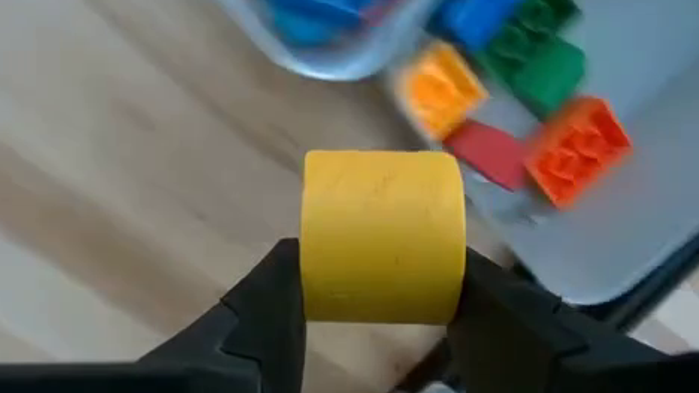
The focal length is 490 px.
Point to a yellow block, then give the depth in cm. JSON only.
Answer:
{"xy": [383, 236], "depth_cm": 8.8}

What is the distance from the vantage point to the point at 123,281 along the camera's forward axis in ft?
0.791

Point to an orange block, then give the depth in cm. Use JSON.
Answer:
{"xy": [577, 148], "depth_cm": 23.1}

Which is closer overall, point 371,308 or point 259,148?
point 371,308

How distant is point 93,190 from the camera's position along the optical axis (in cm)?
22.4

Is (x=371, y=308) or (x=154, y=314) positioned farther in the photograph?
(x=154, y=314)

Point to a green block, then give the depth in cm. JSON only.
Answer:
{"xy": [539, 50], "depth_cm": 21.9}

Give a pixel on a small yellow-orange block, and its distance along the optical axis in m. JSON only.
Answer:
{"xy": [442, 85], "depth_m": 0.200}

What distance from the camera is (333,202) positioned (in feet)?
0.292

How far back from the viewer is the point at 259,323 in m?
0.068

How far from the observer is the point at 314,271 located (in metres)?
0.089

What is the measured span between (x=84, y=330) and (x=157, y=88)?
132 mm

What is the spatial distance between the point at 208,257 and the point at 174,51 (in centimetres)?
10.2

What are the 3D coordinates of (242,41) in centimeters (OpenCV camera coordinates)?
(-4.9, -7.1, 21.6)

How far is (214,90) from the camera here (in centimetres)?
22.0

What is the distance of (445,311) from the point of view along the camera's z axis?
9.3 cm

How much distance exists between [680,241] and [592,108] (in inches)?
2.82

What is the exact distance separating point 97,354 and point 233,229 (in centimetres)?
10.0

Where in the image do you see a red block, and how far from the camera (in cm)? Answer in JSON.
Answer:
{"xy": [490, 154], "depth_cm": 22.3}

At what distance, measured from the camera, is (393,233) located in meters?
0.088

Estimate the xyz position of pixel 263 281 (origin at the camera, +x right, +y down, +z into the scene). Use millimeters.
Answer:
(-15, 15, 83)

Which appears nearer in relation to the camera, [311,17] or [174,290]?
[311,17]
